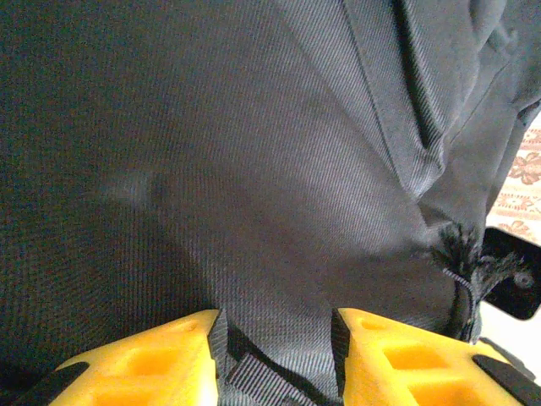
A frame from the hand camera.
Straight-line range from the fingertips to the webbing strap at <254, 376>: 2 cm.
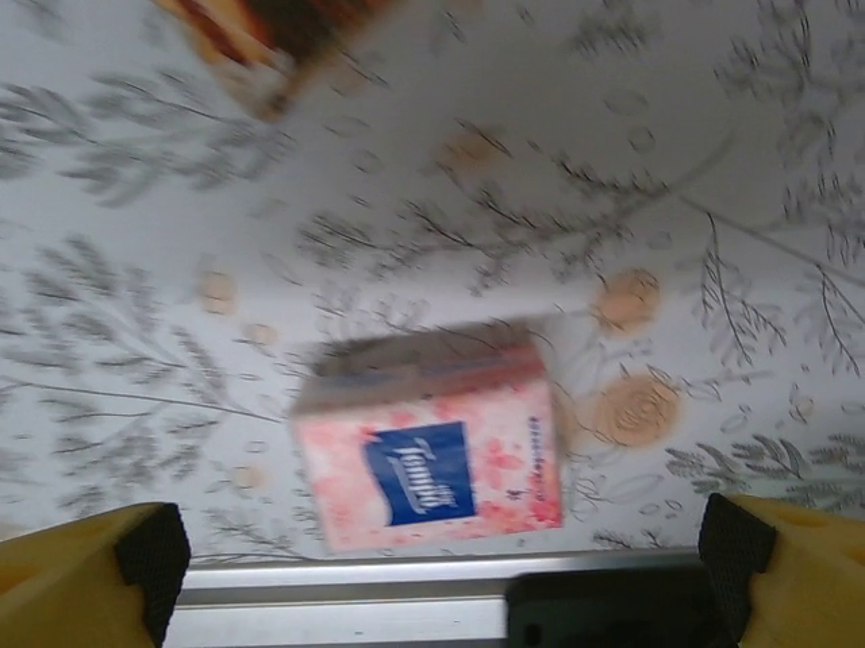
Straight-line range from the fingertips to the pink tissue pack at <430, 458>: 6 cm.
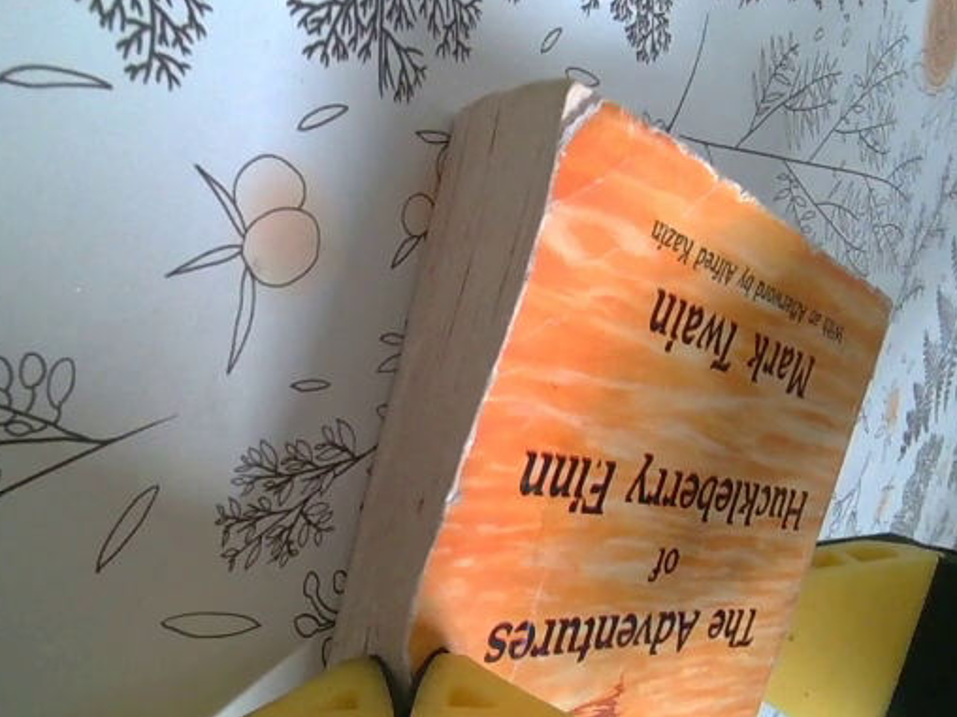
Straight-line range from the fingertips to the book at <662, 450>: 5 cm.
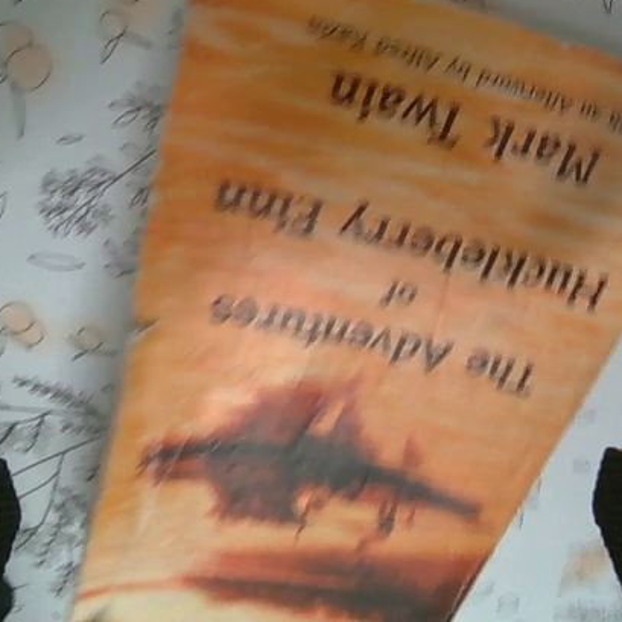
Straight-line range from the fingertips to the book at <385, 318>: 4 cm.
